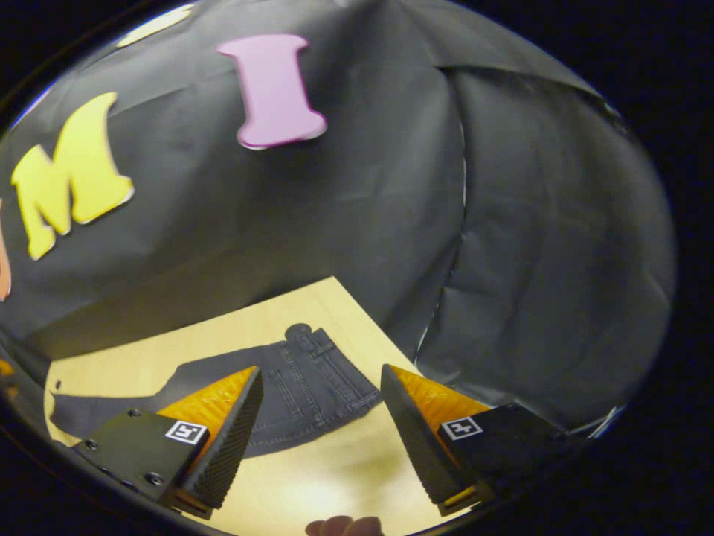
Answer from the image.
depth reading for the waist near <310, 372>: 32.9 centimetres
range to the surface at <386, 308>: 71.4 centimetres
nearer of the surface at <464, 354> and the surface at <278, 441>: The surface at <278, 441>
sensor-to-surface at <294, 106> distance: 36.2 centimetres
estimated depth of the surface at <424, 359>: 96.2 centimetres
